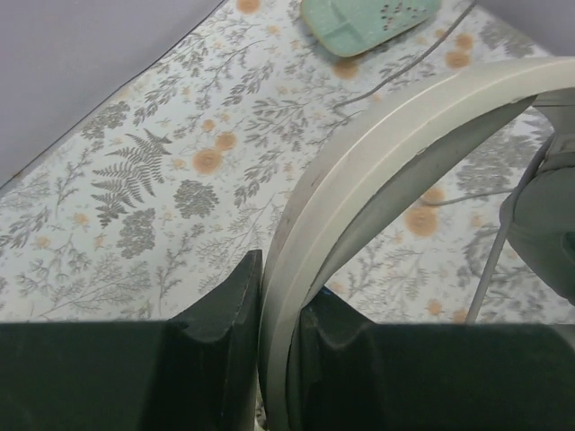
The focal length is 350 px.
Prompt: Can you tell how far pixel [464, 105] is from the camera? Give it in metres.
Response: The camera is 0.084 m from pixel [464, 105].

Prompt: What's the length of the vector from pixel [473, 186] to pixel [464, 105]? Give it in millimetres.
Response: Looks like 483 mm.

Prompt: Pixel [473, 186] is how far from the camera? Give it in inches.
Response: I'd say 19.9 in.

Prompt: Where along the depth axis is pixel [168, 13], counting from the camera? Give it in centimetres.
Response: Approximately 54.2 cm.

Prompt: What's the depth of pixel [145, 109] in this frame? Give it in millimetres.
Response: Roughly 535 mm from the viewpoint.

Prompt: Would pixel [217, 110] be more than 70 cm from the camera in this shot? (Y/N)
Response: N

